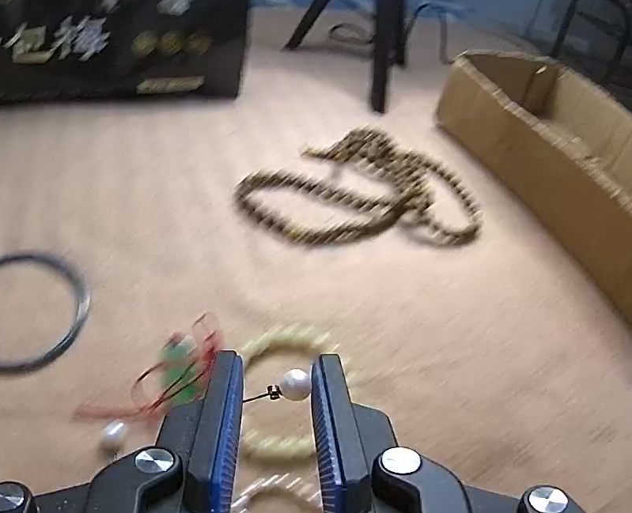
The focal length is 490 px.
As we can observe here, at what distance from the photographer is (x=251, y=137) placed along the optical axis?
0.325m

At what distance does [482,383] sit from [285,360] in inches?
3.76

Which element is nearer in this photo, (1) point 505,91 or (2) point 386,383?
(2) point 386,383

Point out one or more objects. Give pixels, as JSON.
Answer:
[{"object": "pearl earring", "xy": [294, 382]}]

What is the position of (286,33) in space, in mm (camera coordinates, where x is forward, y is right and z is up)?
(480, -28, 237)

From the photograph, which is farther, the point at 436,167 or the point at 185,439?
the point at 436,167

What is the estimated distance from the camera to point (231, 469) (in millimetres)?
84

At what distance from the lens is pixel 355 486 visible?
3.05 inches

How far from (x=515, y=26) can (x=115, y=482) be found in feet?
7.747

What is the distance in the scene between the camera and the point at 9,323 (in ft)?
0.619

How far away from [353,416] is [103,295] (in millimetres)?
158

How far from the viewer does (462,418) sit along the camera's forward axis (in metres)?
0.205

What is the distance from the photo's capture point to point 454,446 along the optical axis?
195mm

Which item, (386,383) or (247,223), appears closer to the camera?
(386,383)

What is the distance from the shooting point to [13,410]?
163 mm

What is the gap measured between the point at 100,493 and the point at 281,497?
11.6cm

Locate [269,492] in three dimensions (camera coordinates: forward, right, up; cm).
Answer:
(16.8, -1.6, -8.9)

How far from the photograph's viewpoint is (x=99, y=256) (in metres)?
0.228
